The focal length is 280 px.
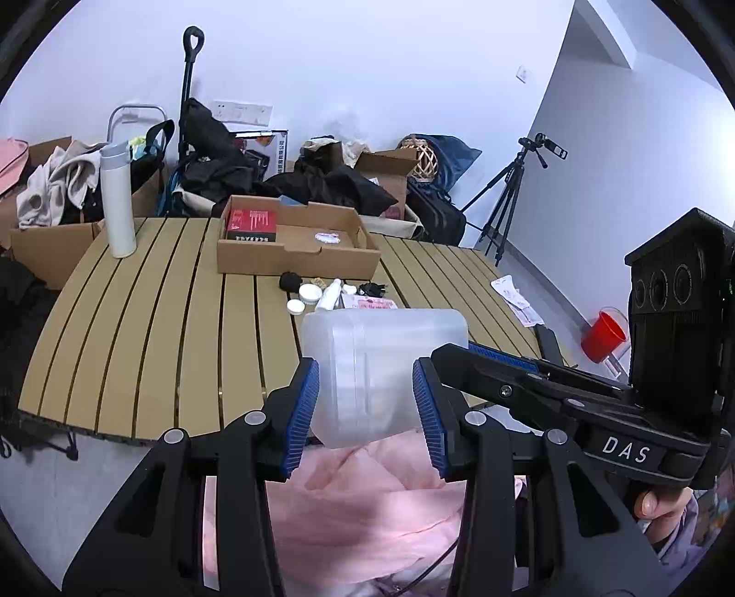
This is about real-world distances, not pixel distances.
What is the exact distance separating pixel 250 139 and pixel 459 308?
913 millimetres

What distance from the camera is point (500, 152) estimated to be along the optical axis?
130.9 cm

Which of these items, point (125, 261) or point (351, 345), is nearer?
point (351, 345)

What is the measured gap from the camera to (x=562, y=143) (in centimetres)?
186.3

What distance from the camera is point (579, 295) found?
192.3 centimetres

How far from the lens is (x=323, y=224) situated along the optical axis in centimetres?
68.8

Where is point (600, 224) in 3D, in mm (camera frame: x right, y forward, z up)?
(1942, 1679, 557)

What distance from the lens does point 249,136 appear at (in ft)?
2.841

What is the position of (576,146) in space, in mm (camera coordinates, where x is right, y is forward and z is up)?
(1874, 1725, 1288)

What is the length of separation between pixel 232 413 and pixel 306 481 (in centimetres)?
11.9

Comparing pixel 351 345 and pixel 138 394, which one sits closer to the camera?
pixel 351 345

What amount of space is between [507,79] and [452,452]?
1.661 metres

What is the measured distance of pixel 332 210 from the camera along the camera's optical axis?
0.672 meters

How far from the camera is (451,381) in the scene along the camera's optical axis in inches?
4.67

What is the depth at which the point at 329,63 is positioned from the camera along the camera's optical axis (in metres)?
0.832

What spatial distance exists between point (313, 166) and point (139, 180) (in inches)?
24.23

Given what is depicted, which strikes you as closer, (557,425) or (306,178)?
(557,425)

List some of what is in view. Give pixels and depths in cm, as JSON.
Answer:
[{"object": "red box", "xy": [251, 224], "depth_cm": 55.1}, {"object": "slatted table", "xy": [138, 322], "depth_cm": 32.6}]
